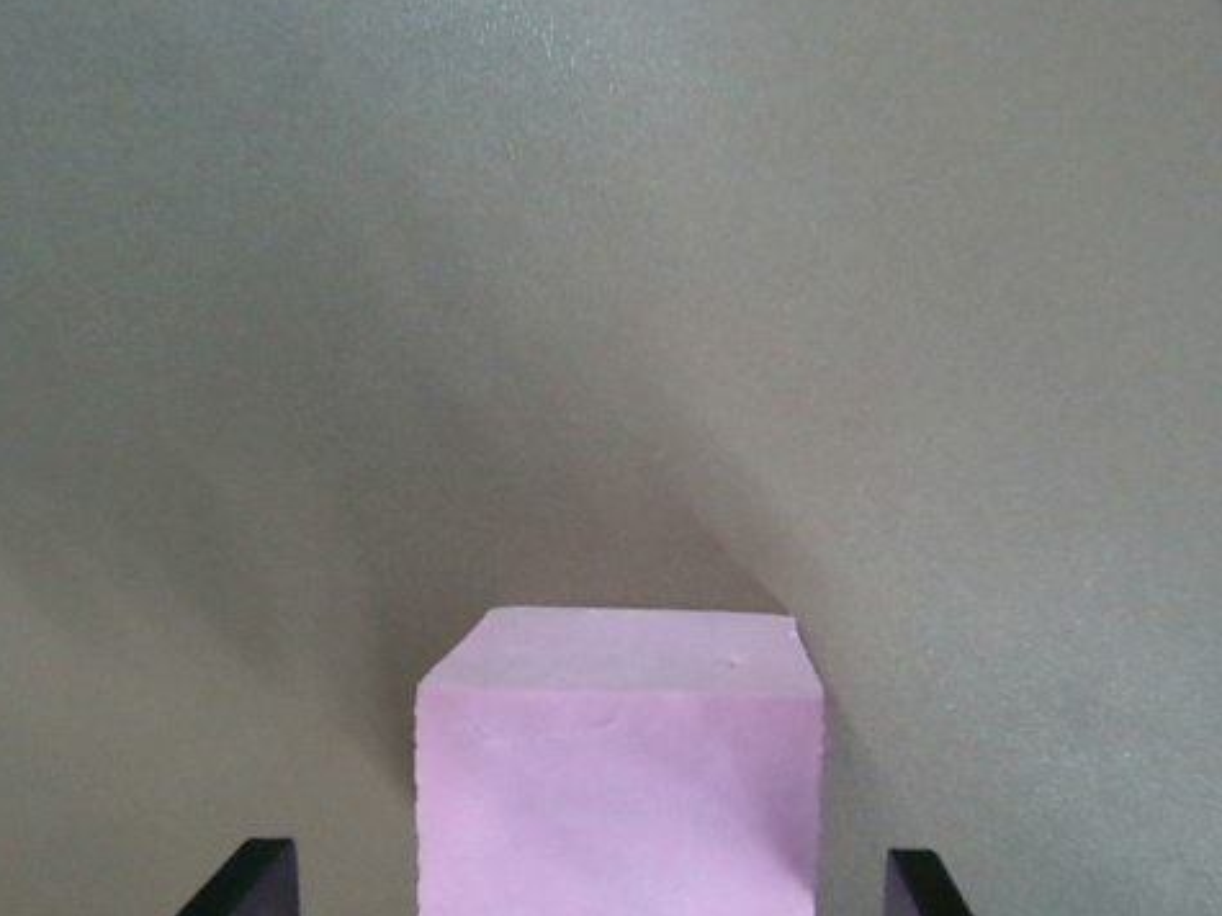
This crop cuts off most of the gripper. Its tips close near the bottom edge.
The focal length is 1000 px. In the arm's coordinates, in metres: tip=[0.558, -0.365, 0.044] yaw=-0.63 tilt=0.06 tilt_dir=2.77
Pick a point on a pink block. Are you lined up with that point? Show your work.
Pink block: at (616, 760)
Where the gripper would land: (593, 897)
Offset right in the image ≈ 0.005 m
Offset up in the image ≈ 0.027 m
Image right, in the arm's axes = (cos(yaw), sin(yaw)) = (cos(-0.63), sin(-0.63)) = (0.808, -0.589)
Image up, in the arm's axes = (-sin(yaw), cos(yaw)) = (0.589, 0.808)
Move = offset right × image right + offset up × image up = 0.005 × (0.808, -0.589) + 0.027 × (0.589, 0.808) = (0.020, 0.019) m
Target = tip + move = (0.558, -0.365) + (0.020, 0.019) = (0.578, -0.346) m
Distance to move = √(0.020² + 0.019²) = 0.028 m
Lined up (within 0.02 m)? 0.028 ≥ 0.02, so no
